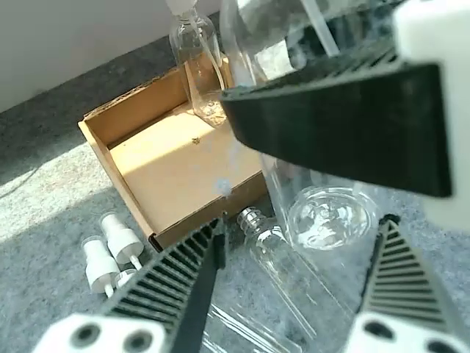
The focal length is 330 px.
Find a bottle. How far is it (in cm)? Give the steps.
Position in the image: (193, 36)
Endpoints: (178, 66), (220, 57)
Apparent size = sqrt((220 - 178)^2 + (66 - 57)^2) = 43 px
Real size ≈ 3.9 cm
Depth = focal length * real size / apparent size = 330 * 3.9 / 43 = 29.9 cm
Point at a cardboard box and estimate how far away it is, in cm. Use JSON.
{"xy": [170, 165], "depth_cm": 31.3}
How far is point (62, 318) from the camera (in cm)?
24.5
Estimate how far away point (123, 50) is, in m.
0.426
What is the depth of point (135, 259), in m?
0.252
